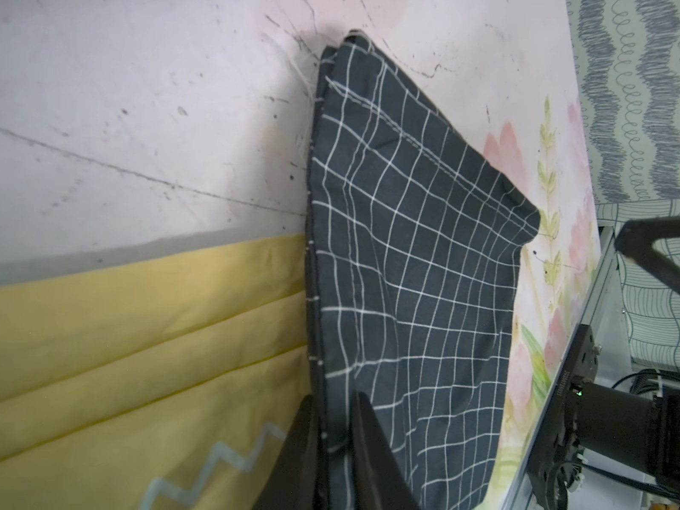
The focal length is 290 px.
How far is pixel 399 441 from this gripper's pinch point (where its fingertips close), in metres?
0.04

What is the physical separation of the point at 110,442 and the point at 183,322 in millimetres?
30

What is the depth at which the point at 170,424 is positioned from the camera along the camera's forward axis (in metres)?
0.08

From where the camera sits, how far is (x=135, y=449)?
2.87 inches

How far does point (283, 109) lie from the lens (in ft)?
0.36

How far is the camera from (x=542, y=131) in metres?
0.28

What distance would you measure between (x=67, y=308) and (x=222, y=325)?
3.6 centimetres

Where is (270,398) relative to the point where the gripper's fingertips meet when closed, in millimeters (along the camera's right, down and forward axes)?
(-22, -3, 1)

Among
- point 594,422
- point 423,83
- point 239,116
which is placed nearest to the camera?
point 239,116

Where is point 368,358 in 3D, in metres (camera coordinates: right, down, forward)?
(0.011, 0.037, 0.111)

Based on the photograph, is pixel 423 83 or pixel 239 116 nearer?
pixel 239 116

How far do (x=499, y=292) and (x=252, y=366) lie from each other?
18.0cm

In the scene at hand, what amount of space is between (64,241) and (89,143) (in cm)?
2.6

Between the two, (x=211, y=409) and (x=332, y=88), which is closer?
(x=211, y=409)

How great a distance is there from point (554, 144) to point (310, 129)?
302 mm

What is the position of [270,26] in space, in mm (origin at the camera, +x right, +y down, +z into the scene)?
(-27, -82, 107)

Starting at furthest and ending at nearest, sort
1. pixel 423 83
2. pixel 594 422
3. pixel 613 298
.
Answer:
pixel 613 298 → pixel 594 422 → pixel 423 83

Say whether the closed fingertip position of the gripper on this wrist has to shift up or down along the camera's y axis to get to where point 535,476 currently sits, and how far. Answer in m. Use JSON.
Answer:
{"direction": "down", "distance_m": 0.140}

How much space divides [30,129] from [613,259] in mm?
657

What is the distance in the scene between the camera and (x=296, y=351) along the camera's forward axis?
10.3 centimetres

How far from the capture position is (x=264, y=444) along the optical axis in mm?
96

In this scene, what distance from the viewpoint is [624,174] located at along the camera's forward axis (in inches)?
16.45

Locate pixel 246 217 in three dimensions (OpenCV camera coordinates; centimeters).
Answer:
(-3.4, -1.3, 10.4)

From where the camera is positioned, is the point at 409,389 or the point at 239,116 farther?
the point at 409,389

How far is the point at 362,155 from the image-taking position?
4.88 inches

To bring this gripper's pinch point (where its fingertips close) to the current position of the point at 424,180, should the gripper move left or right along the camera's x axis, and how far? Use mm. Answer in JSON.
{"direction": "right", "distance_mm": 44}

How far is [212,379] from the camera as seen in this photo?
0.09 m
